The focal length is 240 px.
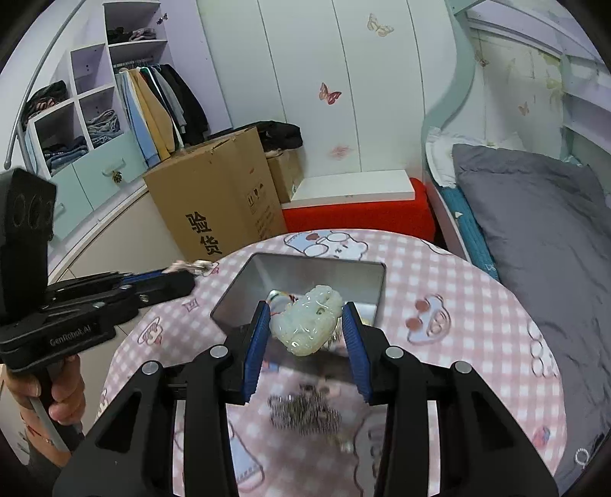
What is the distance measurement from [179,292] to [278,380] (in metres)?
0.132

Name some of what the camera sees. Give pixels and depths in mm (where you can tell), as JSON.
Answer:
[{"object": "cardboard box", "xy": [214, 203], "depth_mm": 811}, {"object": "pink checked cloth", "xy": [458, 298], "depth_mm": 222}, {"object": "pale green carved jade pendant", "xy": [306, 325]}, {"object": "grey duvet", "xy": [534, 229]}, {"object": "red stool", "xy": [358, 218], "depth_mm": 1120}, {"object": "tin", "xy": [306, 272], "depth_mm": 248}]

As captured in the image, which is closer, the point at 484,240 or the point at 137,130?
the point at 484,240

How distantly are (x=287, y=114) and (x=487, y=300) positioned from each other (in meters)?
1.320

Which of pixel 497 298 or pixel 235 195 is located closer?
pixel 497 298

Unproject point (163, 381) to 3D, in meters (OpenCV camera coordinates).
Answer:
(-0.048, 0.045, 0.061)

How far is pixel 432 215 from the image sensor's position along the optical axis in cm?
109.5

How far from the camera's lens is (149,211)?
87.3 cm

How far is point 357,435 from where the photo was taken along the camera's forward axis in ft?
0.477

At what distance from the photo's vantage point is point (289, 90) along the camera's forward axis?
108.9cm

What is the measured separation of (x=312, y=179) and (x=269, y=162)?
385 mm

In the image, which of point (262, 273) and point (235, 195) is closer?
point (262, 273)

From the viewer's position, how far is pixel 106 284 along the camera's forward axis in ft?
0.402

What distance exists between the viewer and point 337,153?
128.8 cm

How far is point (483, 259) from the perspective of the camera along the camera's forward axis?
577 millimetres

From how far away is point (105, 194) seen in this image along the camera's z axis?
2.362 ft

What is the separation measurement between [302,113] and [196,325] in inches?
49.13

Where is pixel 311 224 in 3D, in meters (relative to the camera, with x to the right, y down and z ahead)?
(0.037, -0.127, 1.200)
